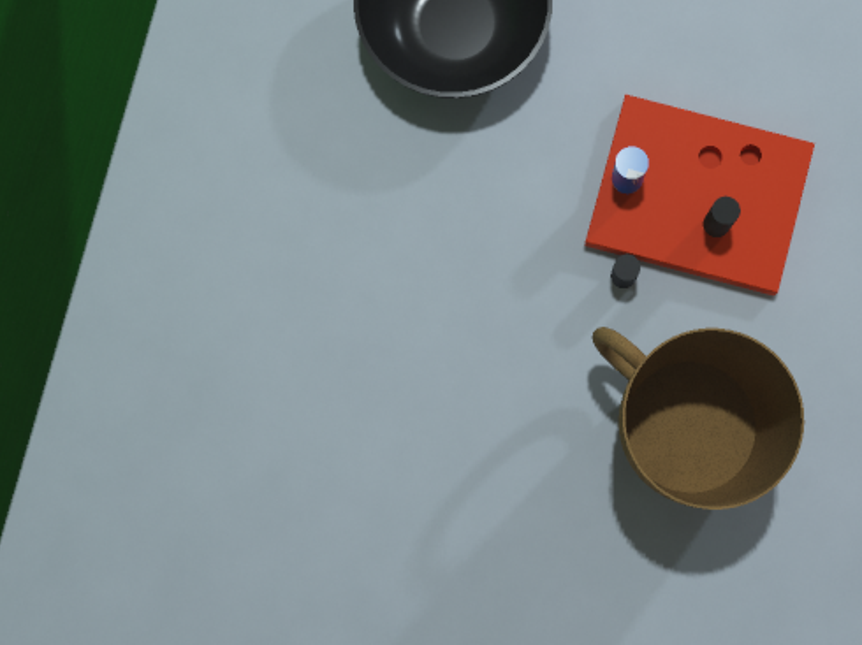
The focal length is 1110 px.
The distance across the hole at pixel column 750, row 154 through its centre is 1.4 centimeters.
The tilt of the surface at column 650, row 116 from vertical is 90°.
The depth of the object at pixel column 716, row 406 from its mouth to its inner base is 9.1 centimeters.
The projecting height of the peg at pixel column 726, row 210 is 3.6 centimeters.
